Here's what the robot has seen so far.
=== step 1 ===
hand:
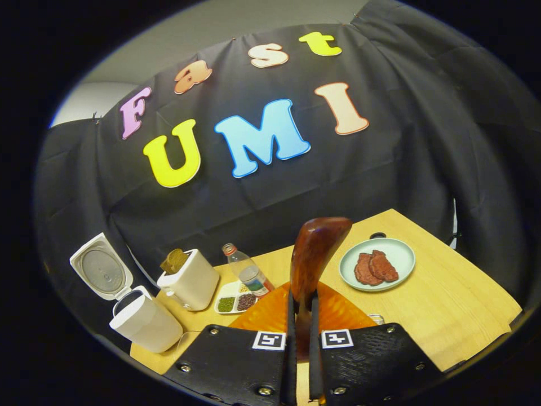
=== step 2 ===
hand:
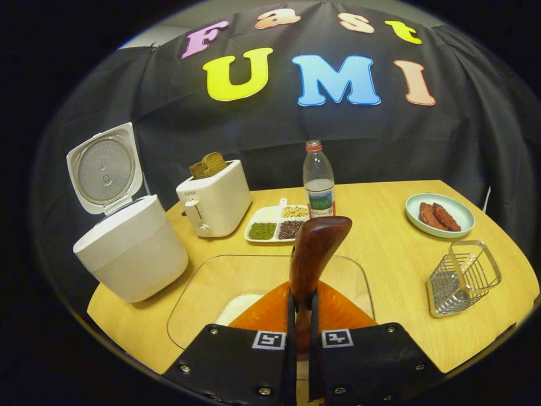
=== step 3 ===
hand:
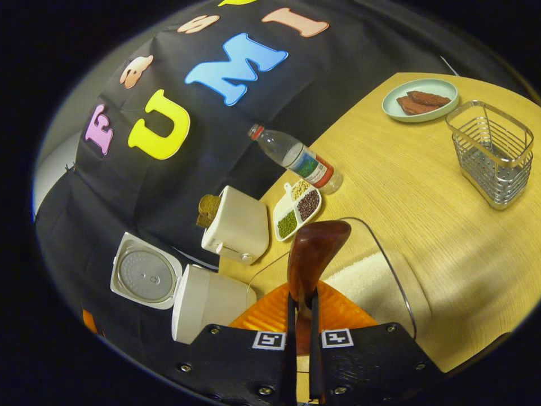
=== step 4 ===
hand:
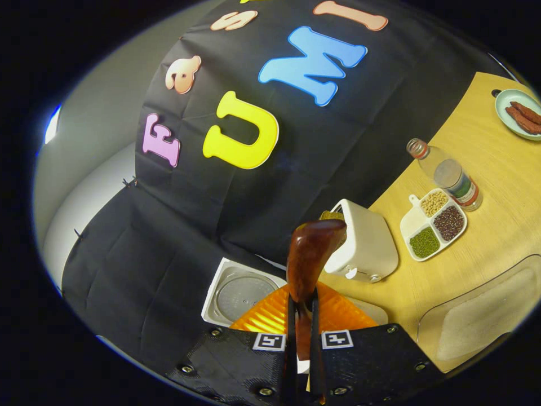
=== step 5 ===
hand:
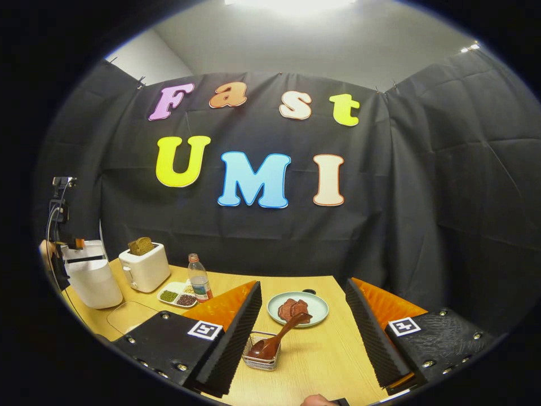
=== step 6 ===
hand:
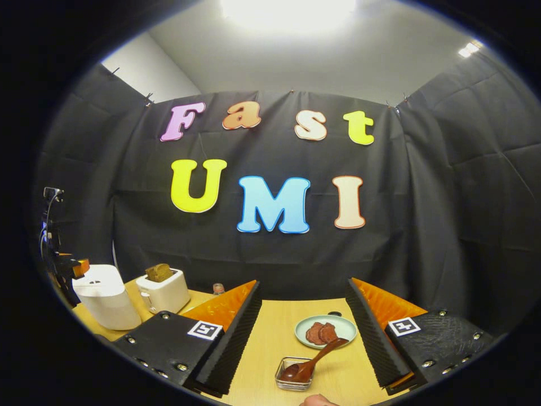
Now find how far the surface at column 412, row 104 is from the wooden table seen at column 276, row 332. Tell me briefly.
~61.7 inches

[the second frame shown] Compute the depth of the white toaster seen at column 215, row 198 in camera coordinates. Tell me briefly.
Roughly 16.8 inches from the viewpoint.

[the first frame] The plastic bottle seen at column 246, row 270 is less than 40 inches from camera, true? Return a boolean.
true

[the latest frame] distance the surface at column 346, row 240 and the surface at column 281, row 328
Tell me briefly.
It's about 21.8 inches.

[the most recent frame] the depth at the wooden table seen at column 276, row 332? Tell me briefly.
Looks like 18.1 inches.

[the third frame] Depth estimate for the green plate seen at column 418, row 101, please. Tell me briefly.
Estimated at 8.9 inches.

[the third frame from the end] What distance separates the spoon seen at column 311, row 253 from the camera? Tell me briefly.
About 3.5 inches from the camera.

